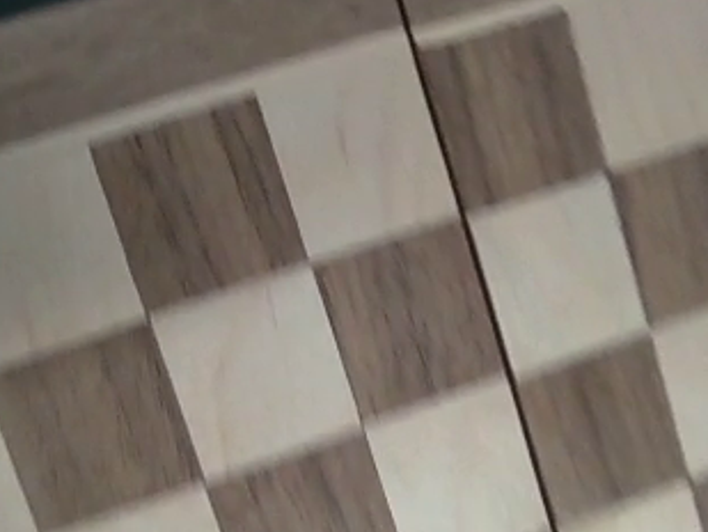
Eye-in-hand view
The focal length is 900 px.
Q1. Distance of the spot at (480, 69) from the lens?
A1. approximately 16.5 cm

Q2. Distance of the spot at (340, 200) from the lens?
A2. approximately 15.9 cm

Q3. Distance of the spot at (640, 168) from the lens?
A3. approximately 17.1 cm

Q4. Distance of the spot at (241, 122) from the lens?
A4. approximately 15.6 cm

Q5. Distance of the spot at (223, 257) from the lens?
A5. approximately 15.5 cm

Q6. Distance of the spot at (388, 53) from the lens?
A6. approximately 16.2 cm

